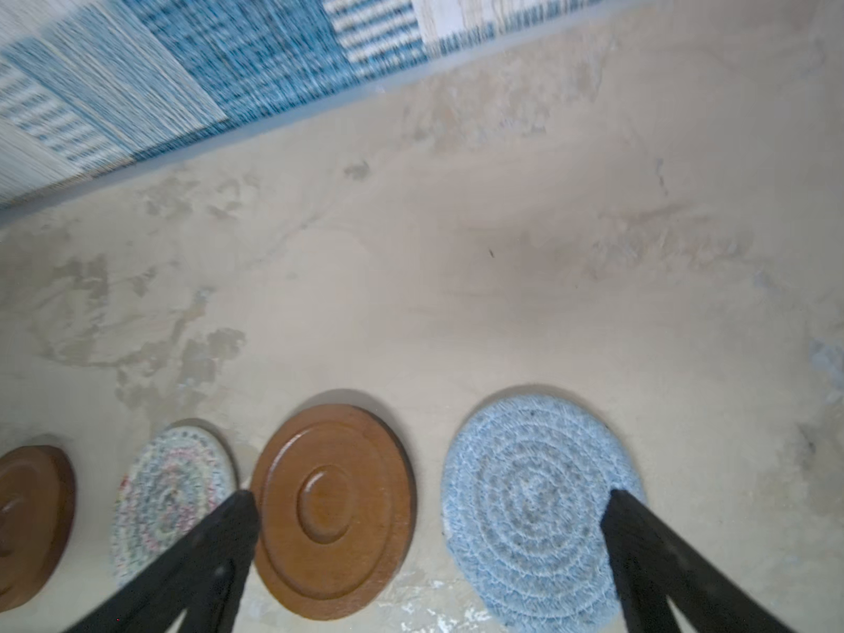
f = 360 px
Fingertips to the whitish lacy coaster seen at (181, 478), what's the distance? Round it.

about 9 inches

Approach-axis distance from fingertips to the woven blue-grey coaster seen at (537, 462), please. Round it.

about 3 inches

Before grasping the woven blue-grey coaster seen at (537, 462), should you move the gripper right?

yes

